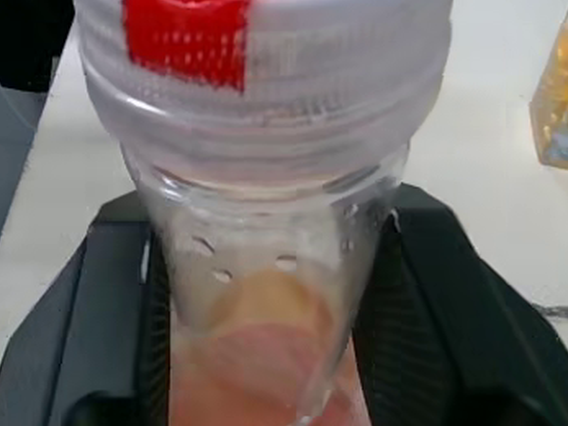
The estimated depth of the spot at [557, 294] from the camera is 28.3 cm.
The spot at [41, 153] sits 30.1 cm from the camera.
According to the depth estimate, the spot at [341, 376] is 9.4 cm from the camera.
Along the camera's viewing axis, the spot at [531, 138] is 35.3 cm out.
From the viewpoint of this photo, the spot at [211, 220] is 6.9 cm away.
